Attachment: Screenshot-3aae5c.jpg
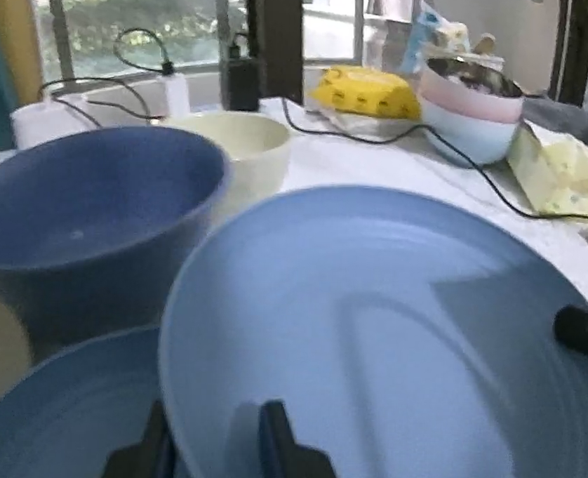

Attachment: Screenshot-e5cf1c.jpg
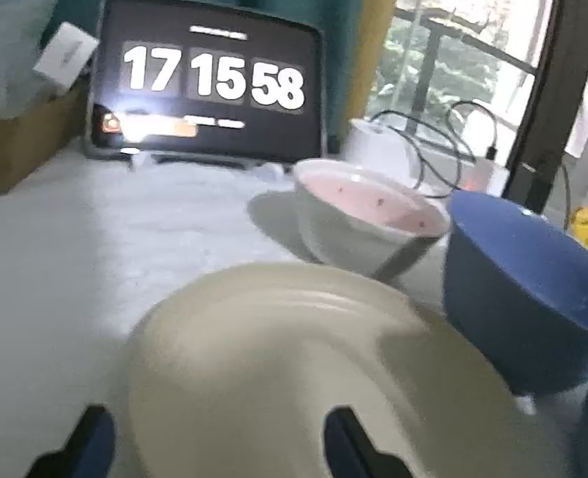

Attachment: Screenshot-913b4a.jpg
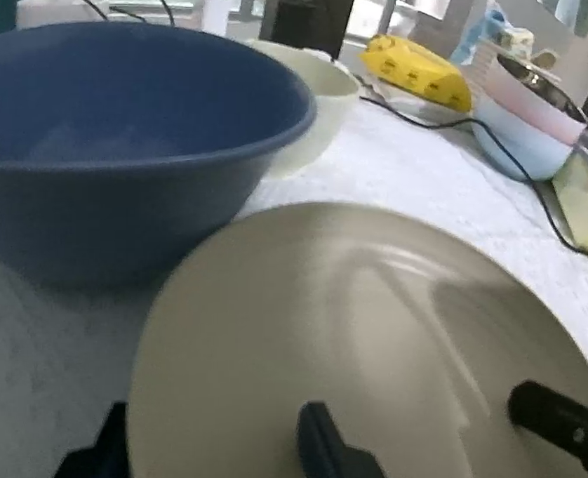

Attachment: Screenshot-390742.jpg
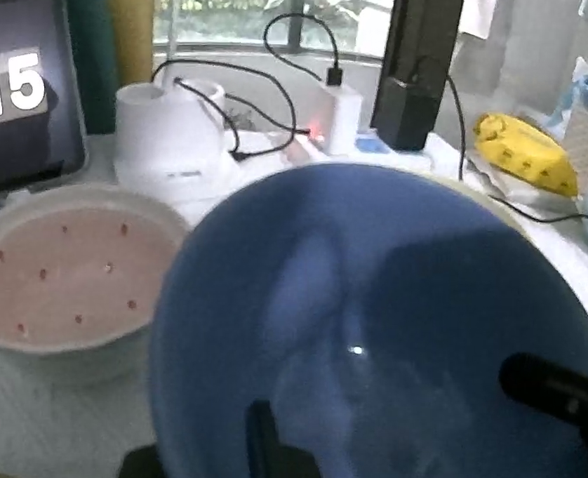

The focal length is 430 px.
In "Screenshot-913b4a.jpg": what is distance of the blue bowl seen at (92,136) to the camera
211 millimeters

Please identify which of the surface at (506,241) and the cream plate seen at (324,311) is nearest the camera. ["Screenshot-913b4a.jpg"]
The cream plate seen at (324,311)

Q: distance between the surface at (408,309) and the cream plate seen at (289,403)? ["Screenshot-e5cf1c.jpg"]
101 millimeters

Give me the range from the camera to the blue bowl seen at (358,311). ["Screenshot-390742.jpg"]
191 millimeters

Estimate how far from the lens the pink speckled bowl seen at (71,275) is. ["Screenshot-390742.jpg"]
225 millimeters

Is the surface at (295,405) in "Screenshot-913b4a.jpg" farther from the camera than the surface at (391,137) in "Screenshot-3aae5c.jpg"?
No

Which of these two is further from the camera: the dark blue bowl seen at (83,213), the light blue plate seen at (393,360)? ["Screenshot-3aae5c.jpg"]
The dark blue bowl

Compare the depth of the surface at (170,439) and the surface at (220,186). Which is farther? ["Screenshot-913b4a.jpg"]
The surface at (220,186)

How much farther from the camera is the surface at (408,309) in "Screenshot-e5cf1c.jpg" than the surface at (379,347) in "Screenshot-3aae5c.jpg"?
87 millimeters

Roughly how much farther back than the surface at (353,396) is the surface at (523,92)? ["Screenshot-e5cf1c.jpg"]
471 millimeters

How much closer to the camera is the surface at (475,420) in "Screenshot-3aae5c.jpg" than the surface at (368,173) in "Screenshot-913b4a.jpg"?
171 millimeters

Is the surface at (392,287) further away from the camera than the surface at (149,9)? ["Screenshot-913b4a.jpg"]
No

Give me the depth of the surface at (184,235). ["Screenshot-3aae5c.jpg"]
189 millimeters

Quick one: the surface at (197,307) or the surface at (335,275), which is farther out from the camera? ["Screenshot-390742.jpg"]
The surface at (335,275)

